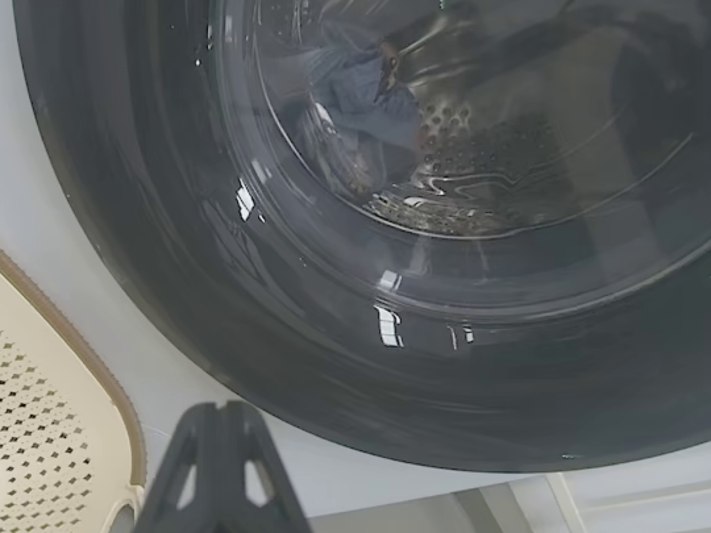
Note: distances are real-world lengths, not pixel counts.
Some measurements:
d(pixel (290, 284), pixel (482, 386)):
125 mm
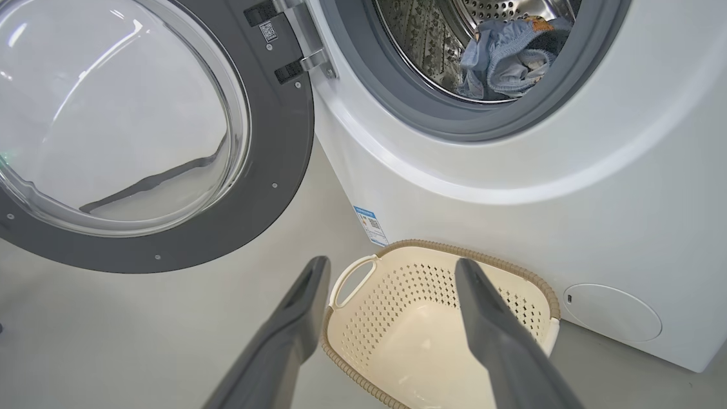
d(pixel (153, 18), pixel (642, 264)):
547 mm
